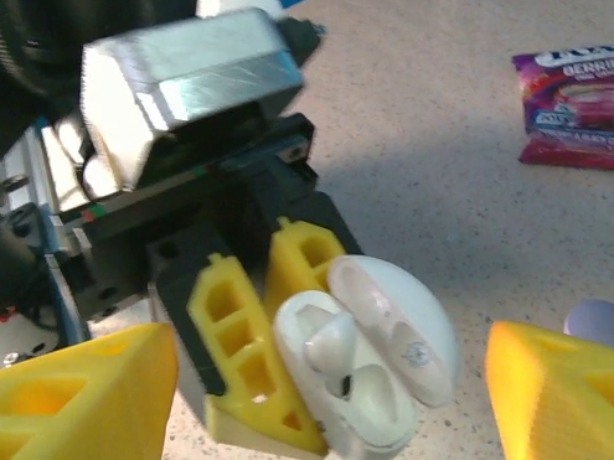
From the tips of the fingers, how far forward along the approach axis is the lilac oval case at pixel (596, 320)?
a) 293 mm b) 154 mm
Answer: b) 154 mm
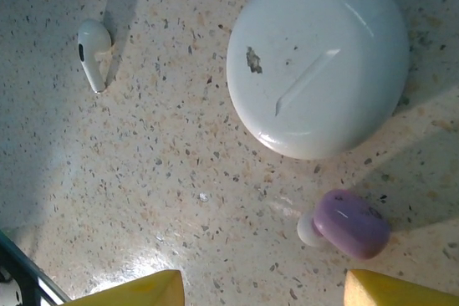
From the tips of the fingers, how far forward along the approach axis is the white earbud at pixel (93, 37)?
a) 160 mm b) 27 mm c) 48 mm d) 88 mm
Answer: d) 88 mm
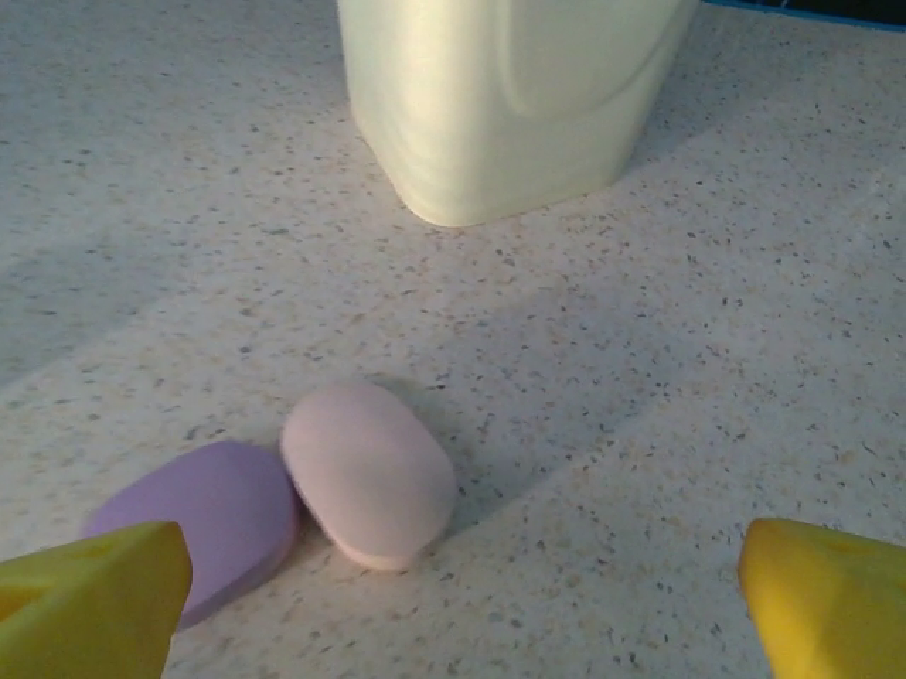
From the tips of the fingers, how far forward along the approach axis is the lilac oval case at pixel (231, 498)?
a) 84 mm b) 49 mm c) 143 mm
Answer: b) 49 mm
